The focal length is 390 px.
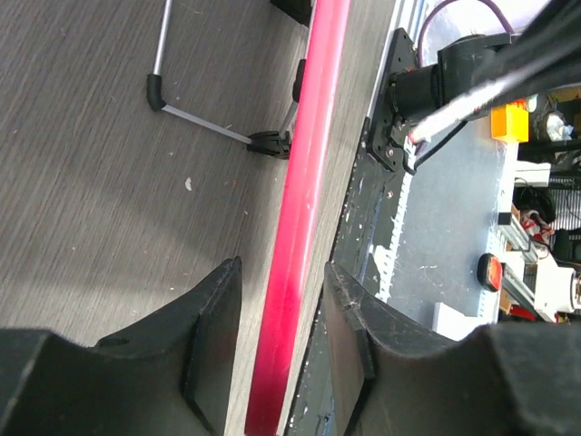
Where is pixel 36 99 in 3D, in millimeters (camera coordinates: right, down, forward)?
(-155, -72, 237)

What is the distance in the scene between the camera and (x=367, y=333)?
78mm

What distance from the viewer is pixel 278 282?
0.381 feet

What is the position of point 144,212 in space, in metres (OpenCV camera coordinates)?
(-0.107, -0.004, 0.286)

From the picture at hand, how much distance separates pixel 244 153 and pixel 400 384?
317 millimetres

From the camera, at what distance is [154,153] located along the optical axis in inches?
11.50

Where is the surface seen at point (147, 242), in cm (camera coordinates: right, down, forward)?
(-10.5, 1.8, 28.7)

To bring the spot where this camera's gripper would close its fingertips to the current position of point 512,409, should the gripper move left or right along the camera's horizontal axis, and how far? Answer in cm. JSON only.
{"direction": "right", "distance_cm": 2.2}

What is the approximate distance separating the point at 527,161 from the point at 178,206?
380.2cm

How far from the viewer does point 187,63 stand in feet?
1.024

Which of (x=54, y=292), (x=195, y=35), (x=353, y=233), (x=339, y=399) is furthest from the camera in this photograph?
(x=353, y=233)

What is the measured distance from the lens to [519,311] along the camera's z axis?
1.081 metres

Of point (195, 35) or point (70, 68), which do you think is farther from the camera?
point (195, 35)

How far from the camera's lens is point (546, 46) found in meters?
0.201

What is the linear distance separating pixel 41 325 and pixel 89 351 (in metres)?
0.241

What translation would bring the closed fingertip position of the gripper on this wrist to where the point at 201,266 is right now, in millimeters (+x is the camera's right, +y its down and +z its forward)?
(-69, 21, 170)

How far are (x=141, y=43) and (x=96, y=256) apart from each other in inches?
6.19

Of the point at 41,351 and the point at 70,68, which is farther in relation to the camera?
the point at 70,68

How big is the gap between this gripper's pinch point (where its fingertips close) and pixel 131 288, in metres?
0.173

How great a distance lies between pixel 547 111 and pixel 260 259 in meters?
3.499

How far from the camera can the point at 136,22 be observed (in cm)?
28.2

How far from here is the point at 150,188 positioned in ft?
0.949

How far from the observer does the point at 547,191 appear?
12.246 feet

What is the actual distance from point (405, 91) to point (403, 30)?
11.2cm

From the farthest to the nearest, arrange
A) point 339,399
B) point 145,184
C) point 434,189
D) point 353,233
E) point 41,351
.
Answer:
point 434,189 → point 353,233 → point 145,184 → point 339,399 → point 41,351

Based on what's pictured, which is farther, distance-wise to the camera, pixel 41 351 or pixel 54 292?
pixel 54 292

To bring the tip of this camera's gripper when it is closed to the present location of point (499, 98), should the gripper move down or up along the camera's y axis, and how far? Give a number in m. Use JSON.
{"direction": "up", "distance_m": 0.087}
